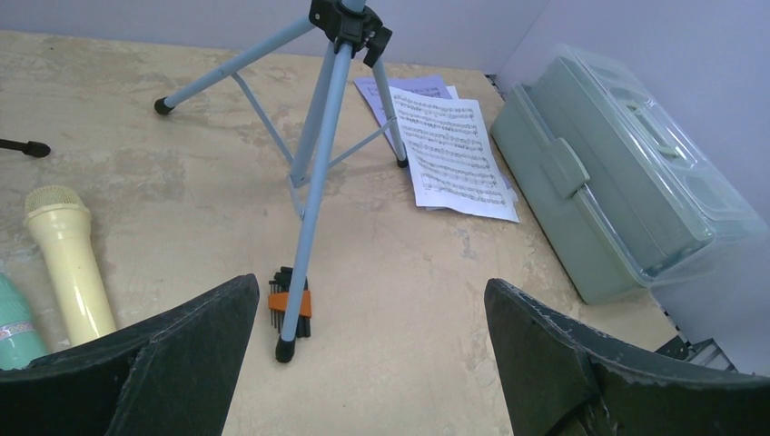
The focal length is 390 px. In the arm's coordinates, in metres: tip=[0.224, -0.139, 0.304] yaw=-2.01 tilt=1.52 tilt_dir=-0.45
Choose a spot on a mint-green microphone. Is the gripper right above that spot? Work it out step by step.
Mint-green microphone: pixel (16, 322)
Where the gripper would land: (262, 432)
Gap right in the image ≈ -0.209 m
Gap up in the image ≈ 0.057 m
Image right, in the arm's axes = (cos(yaw), sin(yaw)) = (cos(-2.01), sin(-2.01)) = (-0.425, -0.905)
Image up, in the arm's axes = (-sin(yaw), cos(yaw)) = (0.905, -0.425)
Move = gap right · image right + gap up · image up = -0.209 · (-0.425, -0.905) + 0.057 · (0.905, -0.425) = (0.140, 0.165) m
New position = tip + move = (0.224, -0.139) + (0.140, 0.165) = (0.364, 0.026) m
Distance to move = √(0.140² + 0.165²) = 0.216 m
Lined up (within 0.02 m)? 0.216 ≥ 0.02, so no
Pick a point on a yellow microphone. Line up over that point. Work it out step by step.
Yellow microphone: pixel (69, 259)
Where the gripper would land: (262, 432)
Gap right in the image ≈ -0.199 m
Gap up in the image ≈ 0.116 m
Image right, in the arm's axes = (cos(yaw), sin(yaw)) = (cos(-2.01), sin(-2.01)) = (-0.425, -0.905)
Image up, in the arm's axes = (-sin(yaw), cos(yaw)) = (0.905, -0.425)
Move = gap right · image right + gap up · image up = -0.199 · (-0.425, -0.905) + 0.116 · (0.905, -0.425) = (0.190, 0.131) m
New position = tip + move = (0.224, -0.139) + (0.190, 0.131) = (0.414, -0.008) m
Distance to move = √(0.190² + 0.131²) = 0.231 m
Lined up already (within 0.02 m)? 0.231 ≥ 0.02, so no
